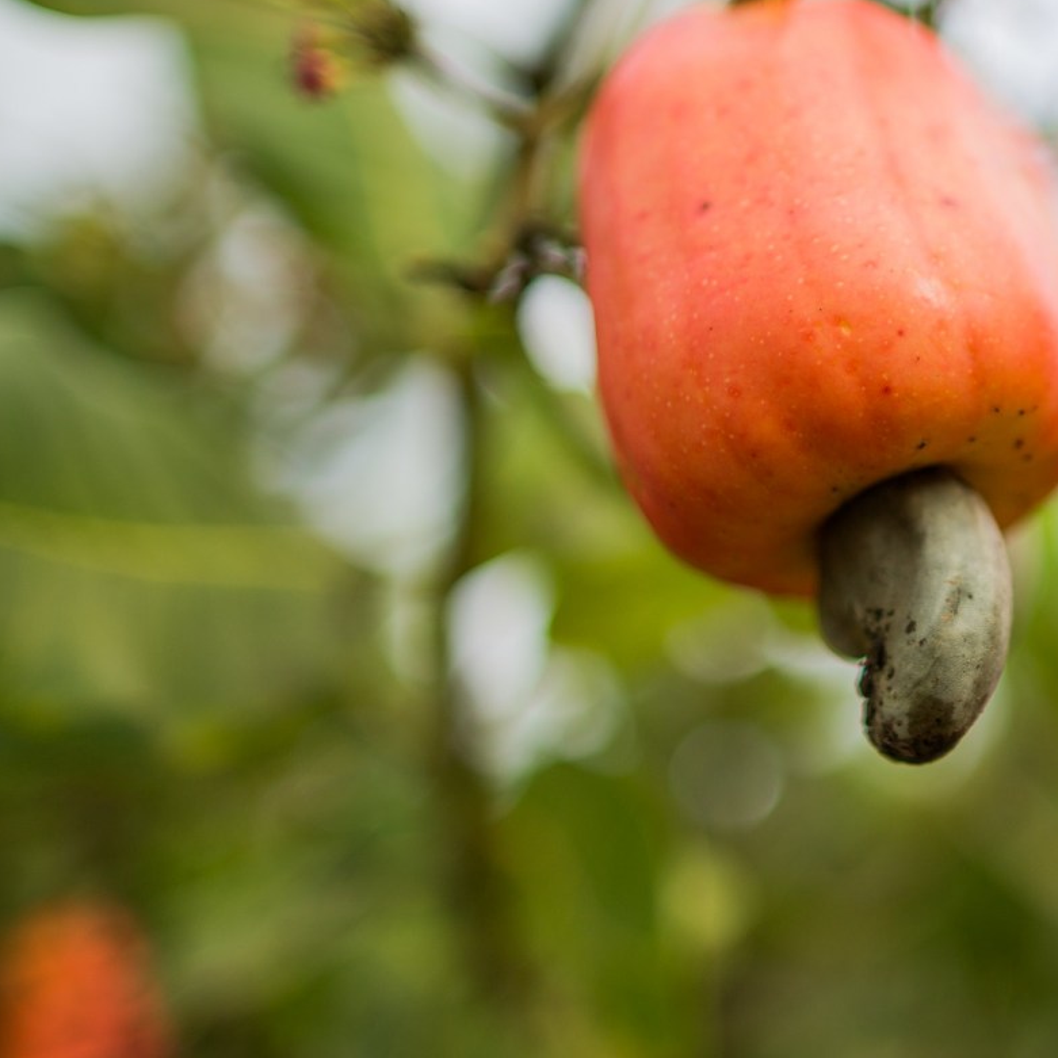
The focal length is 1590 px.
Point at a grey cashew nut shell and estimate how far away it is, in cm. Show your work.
Pixel: (917, 608)
Endpoints: (908, 474), (928, 760)
Apparent size = sqrt((928 - 908)^2 + (760 - 474)^2) = 287 px
Real size ≈ 3.1 cm
Distance from the camera = focal length * real size / apparent size = 1590 * 3.1 / 287 = 17.2 cm
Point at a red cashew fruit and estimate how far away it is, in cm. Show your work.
Pixel: (831, 306)
Endpoints: (738, 7), (946, 744)
Apparent size = sqrt((946 - 738)^2 + (744 - 7)^2) = 766 px
Real size ≈ 8.5 cm
Distance from the camera = focal length * real size / apparent size = 1590 * 8.5 / 766 = 17.6 cm
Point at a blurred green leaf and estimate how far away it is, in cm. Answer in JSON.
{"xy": [80, 541], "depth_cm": 28.1}
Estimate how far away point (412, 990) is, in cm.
37.3
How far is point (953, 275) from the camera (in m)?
0.17
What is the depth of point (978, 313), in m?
0.17
